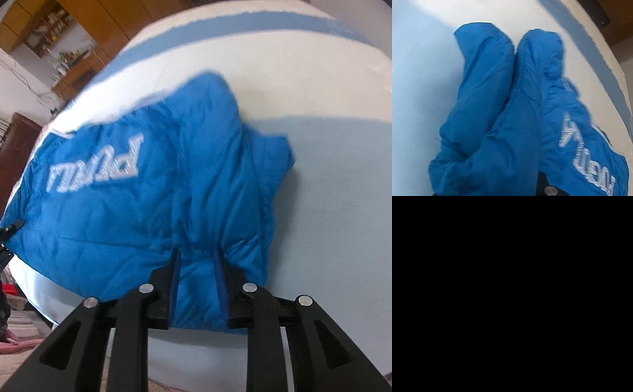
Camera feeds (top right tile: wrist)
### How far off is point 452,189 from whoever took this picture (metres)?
0.059 m

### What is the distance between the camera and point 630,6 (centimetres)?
185.0 cm

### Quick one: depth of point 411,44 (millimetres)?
178 mm

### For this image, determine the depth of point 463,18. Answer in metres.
0.252 m

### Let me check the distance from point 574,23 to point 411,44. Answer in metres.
0.700 m

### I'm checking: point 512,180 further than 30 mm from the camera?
Yes

